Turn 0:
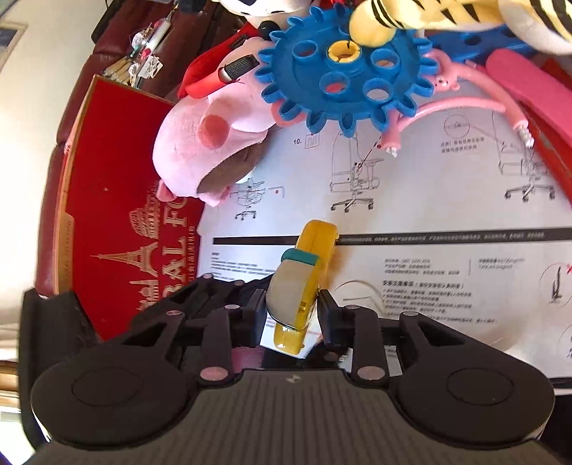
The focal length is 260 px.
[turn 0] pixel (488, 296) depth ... 0.158 m
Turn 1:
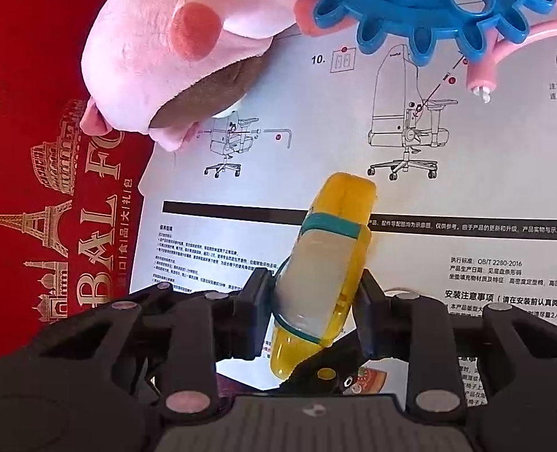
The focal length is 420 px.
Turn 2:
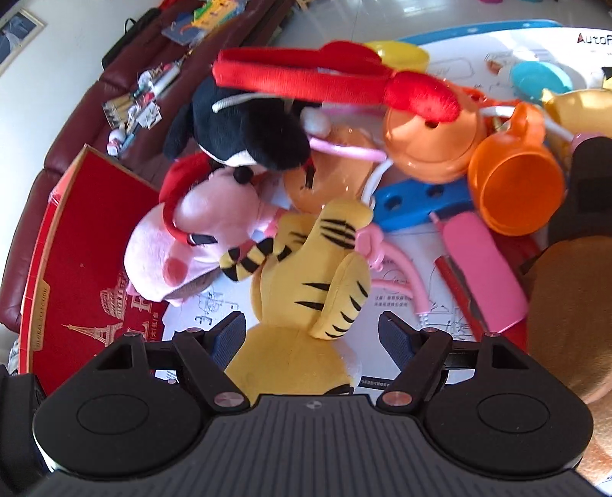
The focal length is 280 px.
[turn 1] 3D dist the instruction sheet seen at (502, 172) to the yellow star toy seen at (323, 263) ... 0.135 m
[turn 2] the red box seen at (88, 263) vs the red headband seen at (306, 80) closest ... the red headband
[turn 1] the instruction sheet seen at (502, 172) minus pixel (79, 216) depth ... -0.143 m
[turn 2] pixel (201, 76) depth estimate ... 1.196 m
